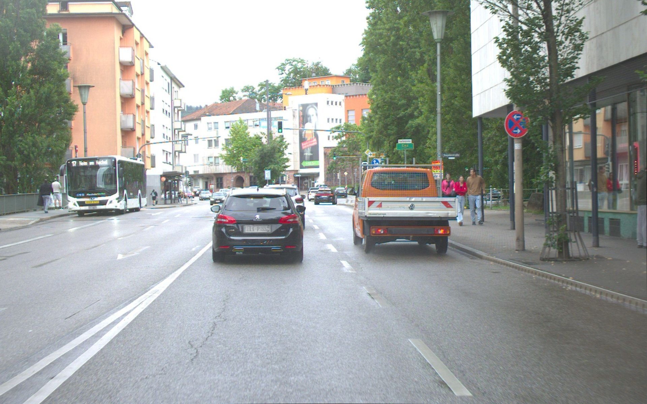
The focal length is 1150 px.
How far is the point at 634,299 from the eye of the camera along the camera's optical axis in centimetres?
1476

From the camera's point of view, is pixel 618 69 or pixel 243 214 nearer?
pixel 243 214

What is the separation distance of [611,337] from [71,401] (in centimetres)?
590

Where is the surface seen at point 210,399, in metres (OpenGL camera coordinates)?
(-0.81, -1.47, -8.47)

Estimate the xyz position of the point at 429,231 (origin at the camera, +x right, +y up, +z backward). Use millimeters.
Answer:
(2268, -707, -24227)

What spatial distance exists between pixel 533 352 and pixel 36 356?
183 inches

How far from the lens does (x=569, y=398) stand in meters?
8.54

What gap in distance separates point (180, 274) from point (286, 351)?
30.0ft

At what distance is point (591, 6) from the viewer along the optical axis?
2486 centimetres

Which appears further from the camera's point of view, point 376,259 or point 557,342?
point 376,259

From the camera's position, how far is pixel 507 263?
22.6 meters

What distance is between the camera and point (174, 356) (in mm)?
10413

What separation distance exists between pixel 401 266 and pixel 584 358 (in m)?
11.8

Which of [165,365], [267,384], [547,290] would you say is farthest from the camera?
[547,290]

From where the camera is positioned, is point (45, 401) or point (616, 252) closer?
point (45, 401)

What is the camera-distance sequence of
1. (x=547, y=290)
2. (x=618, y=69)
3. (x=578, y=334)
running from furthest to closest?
(x=618, y=69) → (x=547, y=290) → (x=578, y=334)

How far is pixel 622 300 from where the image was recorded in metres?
15.4

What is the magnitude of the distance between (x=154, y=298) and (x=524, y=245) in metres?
13.6

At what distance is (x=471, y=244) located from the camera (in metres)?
28.2

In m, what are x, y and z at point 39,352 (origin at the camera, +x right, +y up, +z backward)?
(-2.66, -1.46, -10.90)

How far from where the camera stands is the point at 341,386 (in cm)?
902

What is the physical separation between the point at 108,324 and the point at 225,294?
3411 mm

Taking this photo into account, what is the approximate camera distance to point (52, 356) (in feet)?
34.8
